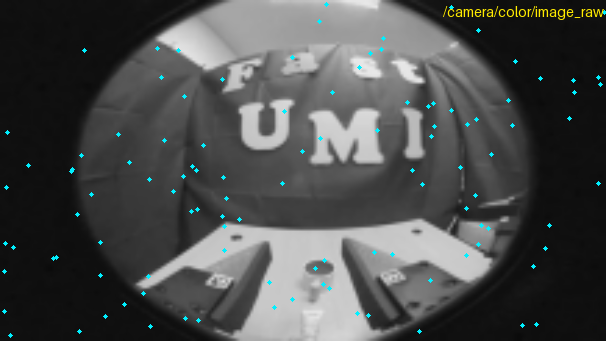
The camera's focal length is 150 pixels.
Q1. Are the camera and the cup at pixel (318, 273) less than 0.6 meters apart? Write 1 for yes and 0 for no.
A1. 1

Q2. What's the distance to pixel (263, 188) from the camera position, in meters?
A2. About 0.806 meters.

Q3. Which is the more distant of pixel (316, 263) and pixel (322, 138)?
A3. Pixel (322, 138).

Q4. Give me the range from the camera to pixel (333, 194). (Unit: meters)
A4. About 0.768 meters.

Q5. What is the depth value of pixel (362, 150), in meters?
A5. About 0.732 meters.

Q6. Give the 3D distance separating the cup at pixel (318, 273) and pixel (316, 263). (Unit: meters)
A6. About 0.037 meters.

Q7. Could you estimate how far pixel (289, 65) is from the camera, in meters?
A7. About 0.740 meters.

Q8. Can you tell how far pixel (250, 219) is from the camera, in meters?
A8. About 0.827 meters.

